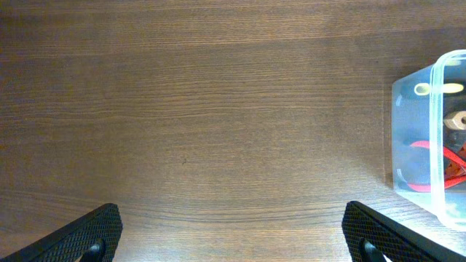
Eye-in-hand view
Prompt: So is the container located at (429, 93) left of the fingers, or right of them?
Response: That's right.

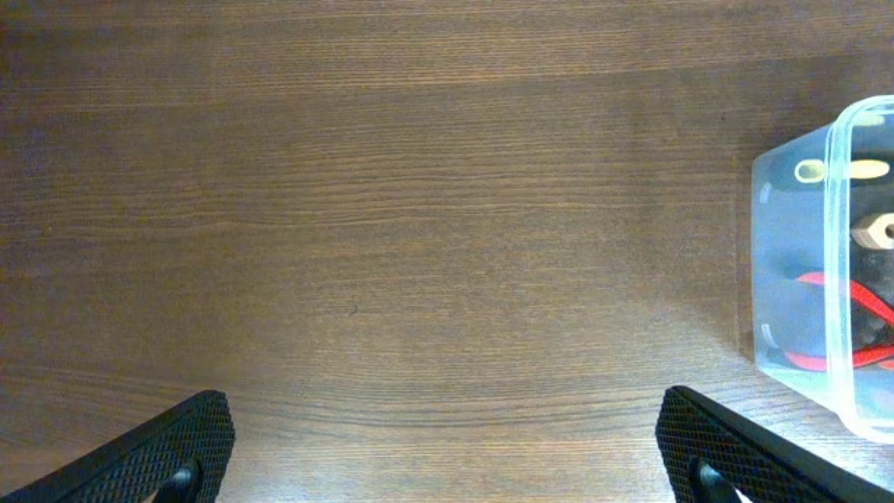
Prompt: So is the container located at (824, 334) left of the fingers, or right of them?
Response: That's right.

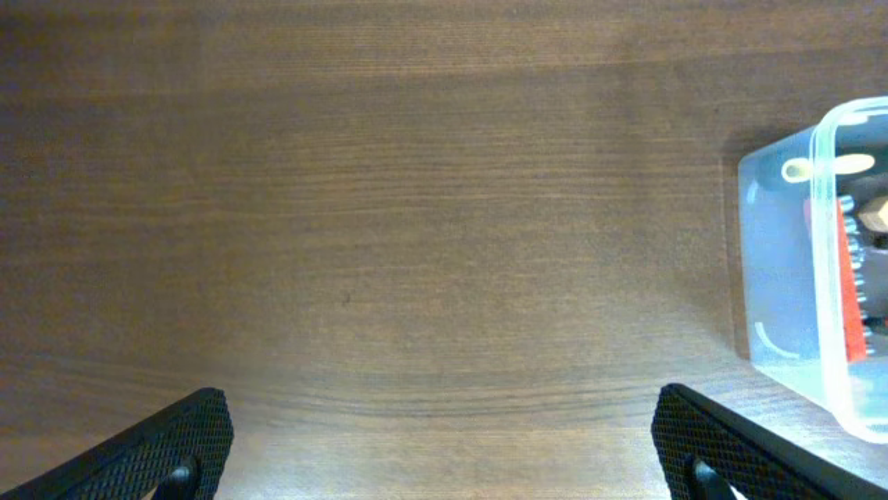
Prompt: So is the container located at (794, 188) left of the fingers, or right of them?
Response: That's right.

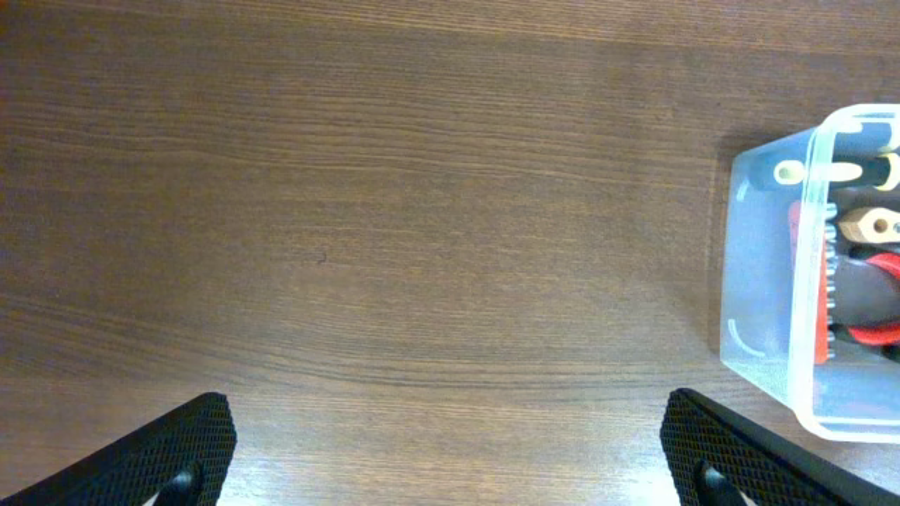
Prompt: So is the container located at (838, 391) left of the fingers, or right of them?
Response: That's right.

